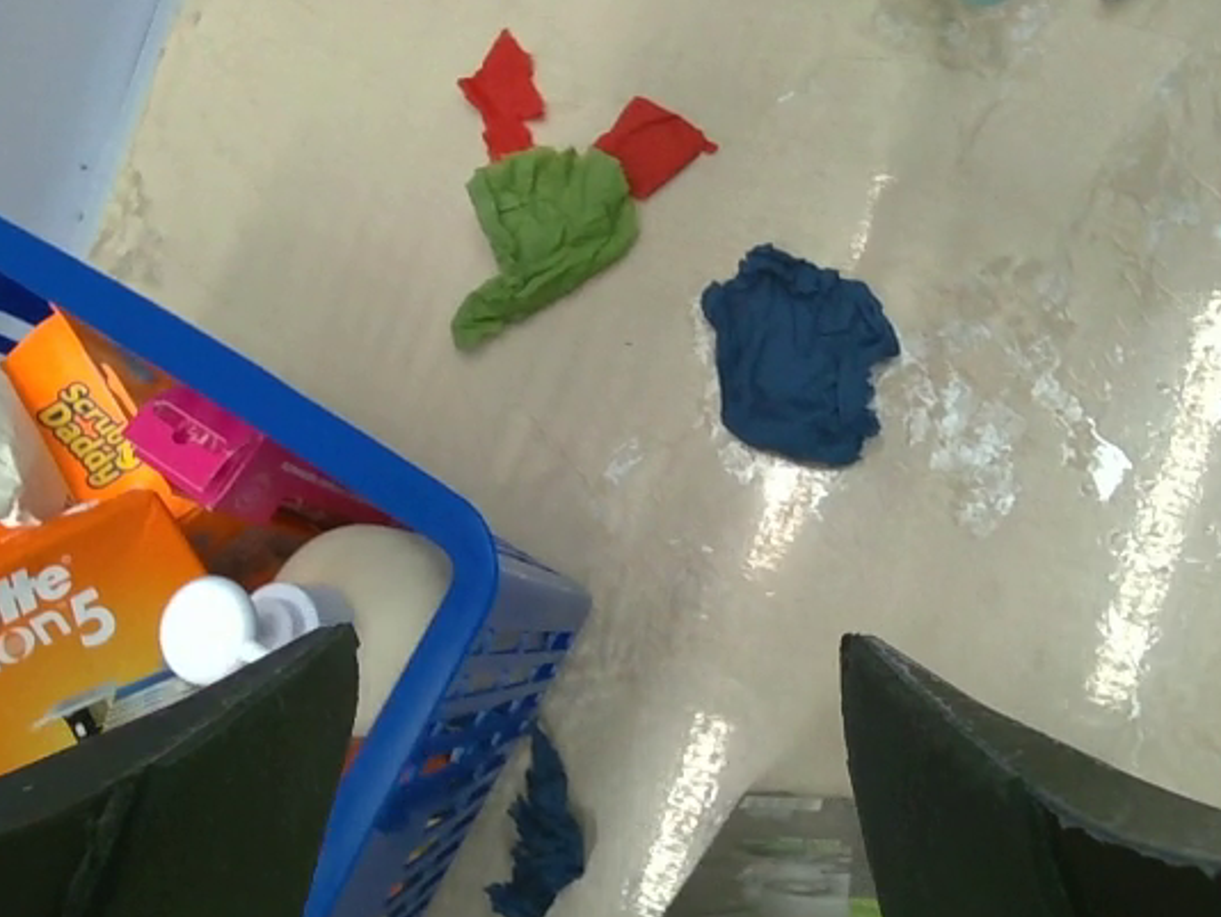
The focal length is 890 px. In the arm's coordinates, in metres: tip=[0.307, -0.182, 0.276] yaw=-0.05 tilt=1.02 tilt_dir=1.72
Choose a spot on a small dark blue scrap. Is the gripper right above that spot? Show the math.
Small dark blue scrap: pixel (543, 831)
Spot straight below the gripper: (792, 643)
Error right in the image: about -0.110 m
Error up in the image: about -0.084 m
Image right, in the arm's axes = (cos(yaw), sin(yaw)) = (cos(-0.05), sin(-0.05)) = (0.999, -0.050)
Image up, in the arm's axes = (-sin(yaw), cos(yaw)) = (0.050, 0.999)
Move = error right * image right + error up * image up = -0.110 * (0.999, -0.050) + (-0.084) * (0.050, 0.999) = (-0.114, -0.078) m
New position = tip + move = (0.307, -0.182) + (-0.114, -0.078) = (0.193, -0.260) m
Distance to move = sqrt((-0.114)^2 + (-0.078)^2) = 0.138 m
Lined up (within 0.02 m)? 0.138 >= 0.02, so no
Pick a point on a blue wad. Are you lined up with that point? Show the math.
Blue wad: pixel (801, 353)
Spot straight below the gripper: (792, 643)
Error right in the image: about 0.008 m
Error up in the image: about 0.128 m
Image right, in the arm's axes = (cos(yaw), sin(yaw)) = (cos(-0.05), sin(-0.05)) = (0.999, -0.050)
Image up, in the arm's axes = (-sin(yaw), cos(yaw)) = (0.050, 0.999)
Move = error right * image right + error up * image up = 0.008 * (0.999, -0.050) + 0.128 * (0.050, 0.999) = (0.014, 0.127) m
New position = tip + move = (0.307, -0.182) + (0.014, 0.127) = (0.321, -0.055) m
Distance to move = sqrt(0.014^2 + 0.127^2) = 0.128 m
Lined up (within 0.02 m)? 0.128 >= 0.02, so no
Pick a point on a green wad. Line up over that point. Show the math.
Green wad: pixel (547, 225)
Spot straight below the gripper: (792, 643)
Error right in the image: about -0.113 m
Error up in the image: about 0.202 m
Image right, in the arm's axes = (cos(yaw), sin(yaw)) = (cos(-0.05), sin(-0.05)) = (0.999, -0.050)
Image up, in the arm's axes = (-sin(yaw), cos(yaw)) = (0.050, 0.999)
Move = error right * image right + error up * image up = -0.113 * (0.999, -0.050) + 0.202 * (0.050, 0.999) = (-0.103, 0.207) m
New position = tip + move = (0.307, -0.182) + (-0.103, 0.207) = (0.204, 0.025) m
Distance to move = sqrt((-0.103)^2 + 0.207^2) = 0.231 m
Lined up already (within 0.02 m)? 0.231 >= 0.02, so no
